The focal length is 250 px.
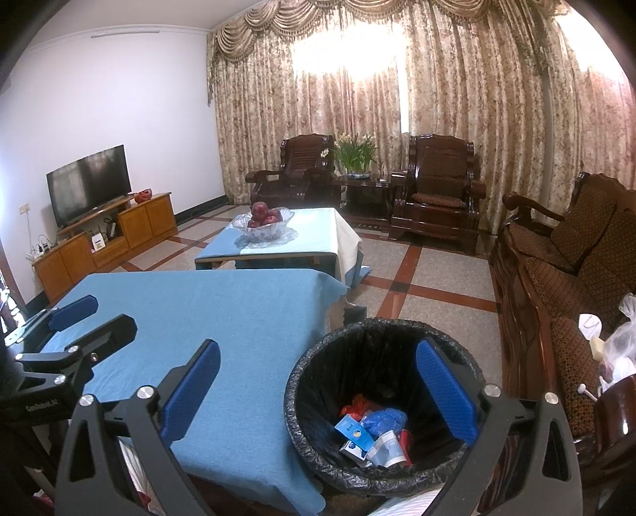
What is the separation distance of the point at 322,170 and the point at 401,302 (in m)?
1.838

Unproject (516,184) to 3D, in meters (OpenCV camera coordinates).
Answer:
(2.119, -0.915, 1.855)

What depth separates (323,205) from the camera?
99.72 inches

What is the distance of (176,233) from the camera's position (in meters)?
2.891

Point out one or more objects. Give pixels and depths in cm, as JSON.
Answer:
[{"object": "fruit bowl", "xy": [263, 224], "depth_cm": 97.2}, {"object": "black-lined bin", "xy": [382, 401], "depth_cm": 50.5}]

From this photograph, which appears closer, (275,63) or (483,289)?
(483,289)

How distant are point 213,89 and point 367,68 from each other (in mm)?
2714

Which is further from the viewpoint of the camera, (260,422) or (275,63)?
(275,63)

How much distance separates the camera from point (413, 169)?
7.479 feet

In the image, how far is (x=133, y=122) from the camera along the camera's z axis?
6.944 ft

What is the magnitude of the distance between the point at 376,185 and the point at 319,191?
66.4 cm

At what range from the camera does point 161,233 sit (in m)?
2.715

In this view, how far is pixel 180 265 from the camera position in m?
2.011

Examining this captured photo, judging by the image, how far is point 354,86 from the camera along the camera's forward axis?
223.8 centimetres

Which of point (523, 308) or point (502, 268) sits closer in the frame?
point (523, 308)

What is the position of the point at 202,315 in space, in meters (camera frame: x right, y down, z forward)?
(-0.303, 0.119, 0.582)

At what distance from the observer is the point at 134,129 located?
7.137 ft

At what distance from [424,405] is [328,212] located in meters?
1.056
